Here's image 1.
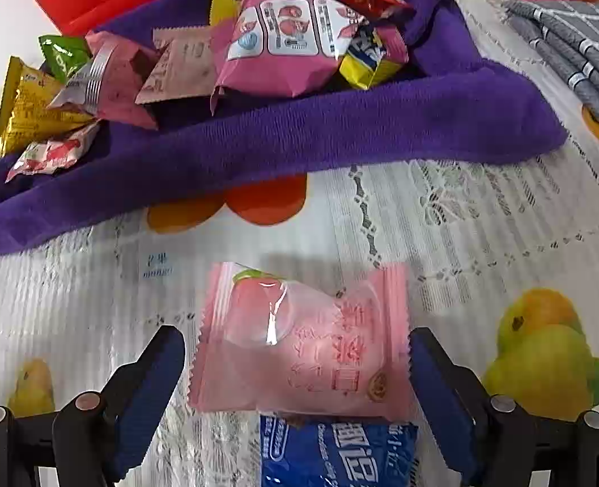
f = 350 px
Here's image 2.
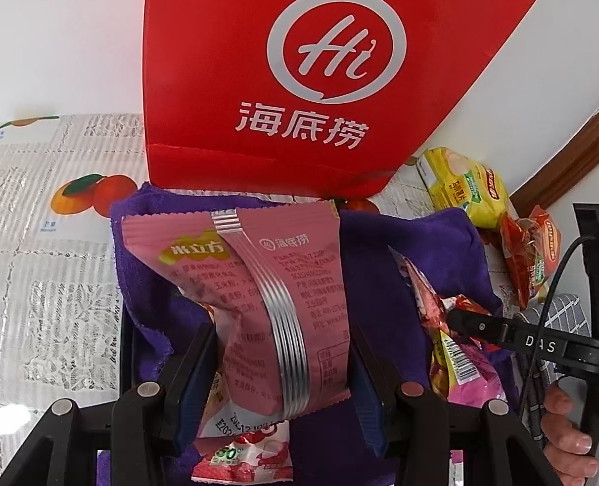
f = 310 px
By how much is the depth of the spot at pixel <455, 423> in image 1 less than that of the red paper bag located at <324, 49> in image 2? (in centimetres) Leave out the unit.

8.2

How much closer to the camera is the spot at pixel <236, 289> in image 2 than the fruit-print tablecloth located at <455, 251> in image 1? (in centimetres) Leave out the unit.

4.4

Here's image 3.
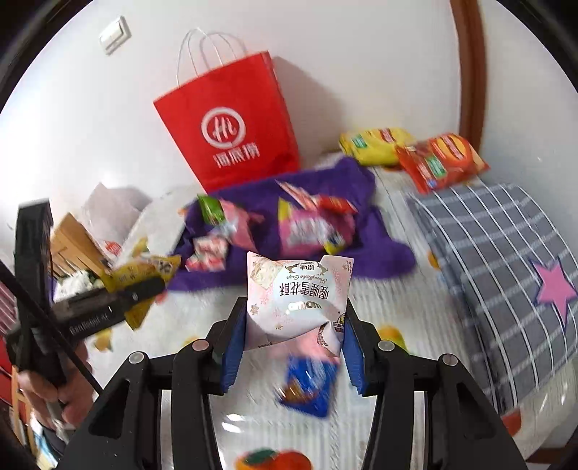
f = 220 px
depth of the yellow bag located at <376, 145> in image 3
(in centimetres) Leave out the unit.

39.7

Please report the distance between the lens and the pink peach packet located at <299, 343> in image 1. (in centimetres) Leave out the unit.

10.8

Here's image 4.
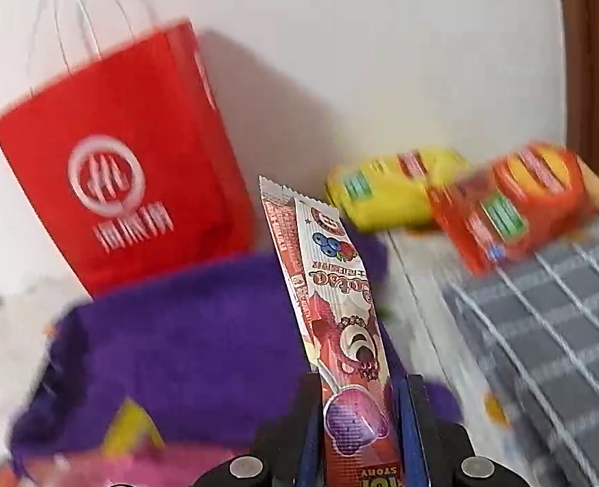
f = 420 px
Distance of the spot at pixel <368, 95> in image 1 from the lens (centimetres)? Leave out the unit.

12.5

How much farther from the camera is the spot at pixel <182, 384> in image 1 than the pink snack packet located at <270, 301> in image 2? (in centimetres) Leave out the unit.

4.2

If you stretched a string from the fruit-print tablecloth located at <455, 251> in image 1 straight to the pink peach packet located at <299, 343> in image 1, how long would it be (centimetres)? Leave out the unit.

7.1

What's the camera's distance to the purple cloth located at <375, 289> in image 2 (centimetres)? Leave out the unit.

25.8

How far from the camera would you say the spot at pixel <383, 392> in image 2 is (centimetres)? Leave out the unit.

7.5

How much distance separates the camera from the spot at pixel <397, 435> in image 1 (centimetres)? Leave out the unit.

9.5

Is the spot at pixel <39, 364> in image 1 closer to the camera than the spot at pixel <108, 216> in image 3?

yes

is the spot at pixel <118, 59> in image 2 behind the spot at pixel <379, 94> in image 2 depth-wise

yes

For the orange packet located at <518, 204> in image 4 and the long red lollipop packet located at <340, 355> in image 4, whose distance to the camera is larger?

orange packet

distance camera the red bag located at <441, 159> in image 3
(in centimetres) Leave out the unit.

31.4

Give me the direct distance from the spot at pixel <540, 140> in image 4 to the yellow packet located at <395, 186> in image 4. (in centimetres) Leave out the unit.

27.4

